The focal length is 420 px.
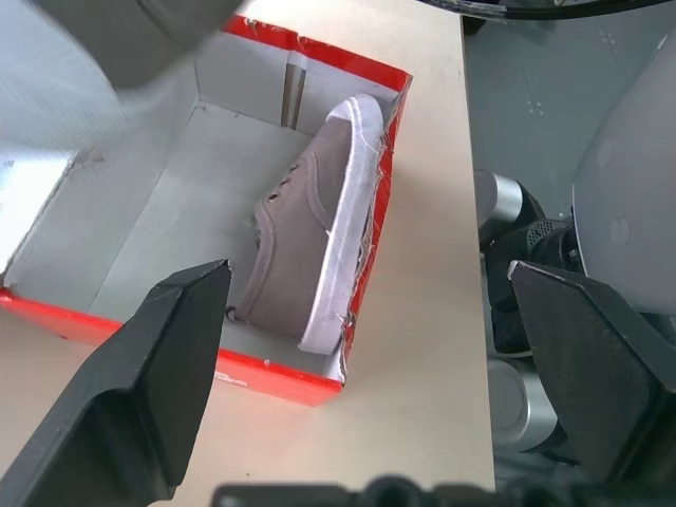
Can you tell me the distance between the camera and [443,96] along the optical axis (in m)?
0.36

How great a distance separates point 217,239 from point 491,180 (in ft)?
1.07

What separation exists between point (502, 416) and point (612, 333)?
35.6cm

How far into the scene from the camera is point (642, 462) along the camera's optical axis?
0.06 m

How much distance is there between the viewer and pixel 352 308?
187 mm

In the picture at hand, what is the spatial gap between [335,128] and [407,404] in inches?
6.62

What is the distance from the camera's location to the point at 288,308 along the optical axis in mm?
218

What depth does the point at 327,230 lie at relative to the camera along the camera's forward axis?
22.2 cm

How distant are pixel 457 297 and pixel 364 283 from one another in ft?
0.35

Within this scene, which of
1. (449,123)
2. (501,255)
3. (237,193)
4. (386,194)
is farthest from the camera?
(501,255)

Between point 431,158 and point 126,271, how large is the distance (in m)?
0.23

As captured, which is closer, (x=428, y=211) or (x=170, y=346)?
(x=170, y=346)

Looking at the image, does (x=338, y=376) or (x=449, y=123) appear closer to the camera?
(x=338, y=376)

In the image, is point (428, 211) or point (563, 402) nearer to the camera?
point (563, 402)

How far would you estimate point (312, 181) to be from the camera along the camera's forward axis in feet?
0.76

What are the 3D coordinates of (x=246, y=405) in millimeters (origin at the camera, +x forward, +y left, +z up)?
(228, 50, -83)

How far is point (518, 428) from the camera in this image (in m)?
0.37

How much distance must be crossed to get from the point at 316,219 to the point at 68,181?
4.62 inches

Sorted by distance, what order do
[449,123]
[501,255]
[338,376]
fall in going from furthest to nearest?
[501,255]
[449,123]
[338,376]

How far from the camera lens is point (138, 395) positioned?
60 millimetres

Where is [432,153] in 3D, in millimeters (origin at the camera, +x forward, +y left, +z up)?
(330, -75, 80)

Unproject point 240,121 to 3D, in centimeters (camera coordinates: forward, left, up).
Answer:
(30.7, 7.2, 9.9)

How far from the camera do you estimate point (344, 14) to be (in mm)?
380
